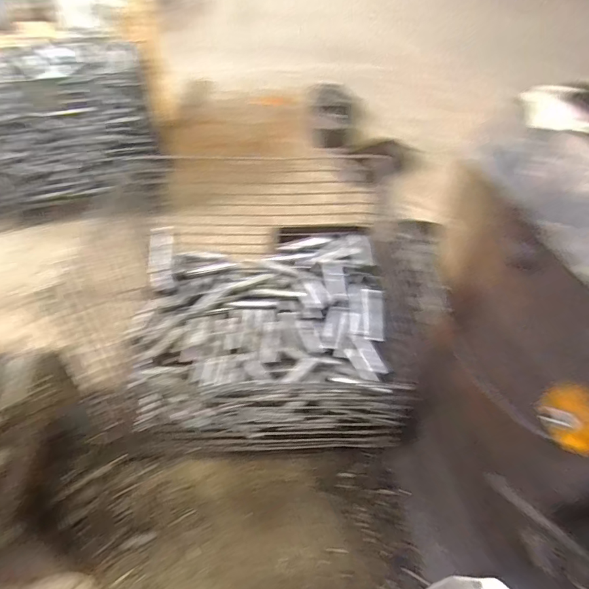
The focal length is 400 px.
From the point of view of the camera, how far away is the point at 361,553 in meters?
1.244

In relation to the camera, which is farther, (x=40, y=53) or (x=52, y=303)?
(x=40, y=53)

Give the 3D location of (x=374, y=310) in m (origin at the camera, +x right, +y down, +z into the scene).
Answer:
(0.287, 0.058, 1.445)

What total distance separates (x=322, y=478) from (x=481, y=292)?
2.865 feet

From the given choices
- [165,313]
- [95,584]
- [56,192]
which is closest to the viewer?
[95,584]

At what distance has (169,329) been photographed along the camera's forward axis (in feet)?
5.130

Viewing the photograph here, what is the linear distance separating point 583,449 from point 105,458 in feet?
4.280

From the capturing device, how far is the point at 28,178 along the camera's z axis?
221.3 cm

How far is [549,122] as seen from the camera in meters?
0.747

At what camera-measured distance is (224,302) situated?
64.10 inches

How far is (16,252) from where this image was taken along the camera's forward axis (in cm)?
210.8

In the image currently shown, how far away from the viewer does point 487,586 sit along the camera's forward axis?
436mm

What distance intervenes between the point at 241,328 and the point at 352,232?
1.938 ft

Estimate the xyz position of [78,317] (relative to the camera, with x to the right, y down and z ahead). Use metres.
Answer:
(-0.605, 0.065, 1.121)

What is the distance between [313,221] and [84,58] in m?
1.401

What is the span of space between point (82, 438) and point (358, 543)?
3.064 ft

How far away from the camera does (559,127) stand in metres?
0.721

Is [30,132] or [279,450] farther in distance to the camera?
[30,132]

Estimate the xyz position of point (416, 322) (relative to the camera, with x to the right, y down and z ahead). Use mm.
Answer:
(325, 74, 1066)

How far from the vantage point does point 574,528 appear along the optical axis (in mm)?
785

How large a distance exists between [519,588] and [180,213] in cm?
170.2

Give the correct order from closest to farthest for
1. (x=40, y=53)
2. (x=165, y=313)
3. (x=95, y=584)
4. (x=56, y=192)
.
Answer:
1. (x=95, y=584)
2. (x=165, y=313)
3. (x=40, y=53)
4. (x=56, y=192)

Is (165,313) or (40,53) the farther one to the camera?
(40,53)
